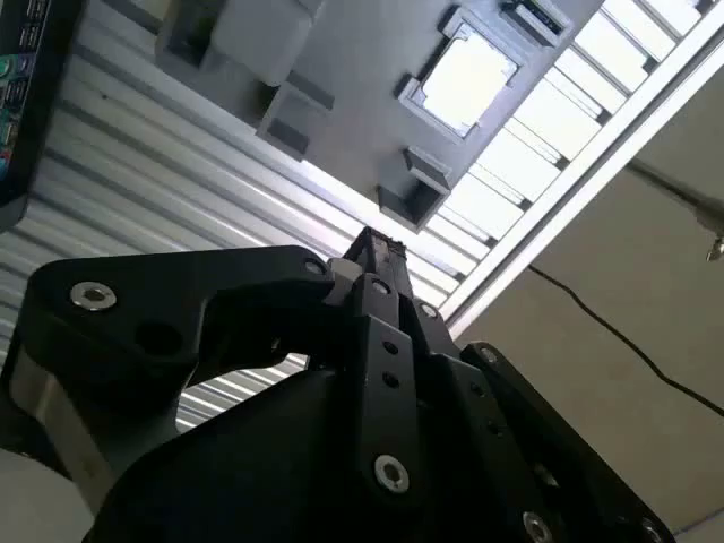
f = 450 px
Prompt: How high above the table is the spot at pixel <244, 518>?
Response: 290 mm.

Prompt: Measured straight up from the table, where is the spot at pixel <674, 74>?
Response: 0 mm.

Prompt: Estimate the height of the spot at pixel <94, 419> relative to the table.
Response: 277 mm.

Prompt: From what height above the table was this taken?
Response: 321 mm.

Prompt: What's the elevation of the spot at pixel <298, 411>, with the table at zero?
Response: 269 mm.

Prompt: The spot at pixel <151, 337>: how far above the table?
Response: 266 mm.

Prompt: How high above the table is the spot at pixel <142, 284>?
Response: 257 mm.

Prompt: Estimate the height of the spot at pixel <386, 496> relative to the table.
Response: 286 mm.

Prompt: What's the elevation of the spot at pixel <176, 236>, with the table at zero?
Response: 0 mm.

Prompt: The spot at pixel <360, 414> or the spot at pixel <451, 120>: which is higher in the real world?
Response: The spot at pixel <360, 414>.

